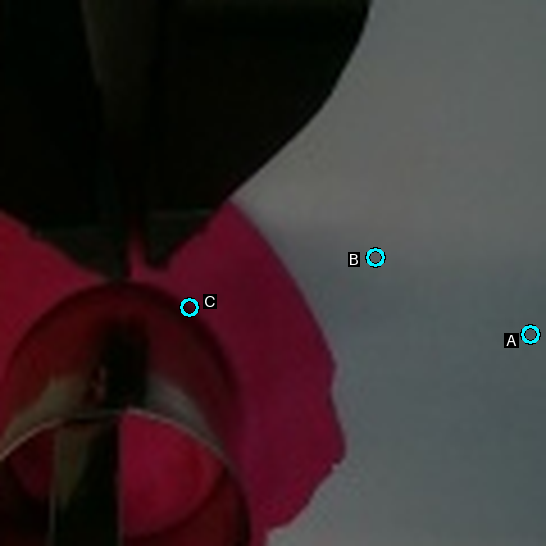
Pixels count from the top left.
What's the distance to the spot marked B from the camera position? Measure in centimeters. Looks like 17.0 cm.
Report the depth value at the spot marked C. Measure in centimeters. Estimated at 14.3 cm.
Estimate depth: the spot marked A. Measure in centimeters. Somewhere near 18.6 cm.
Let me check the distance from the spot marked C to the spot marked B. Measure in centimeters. approx 4.9 cm
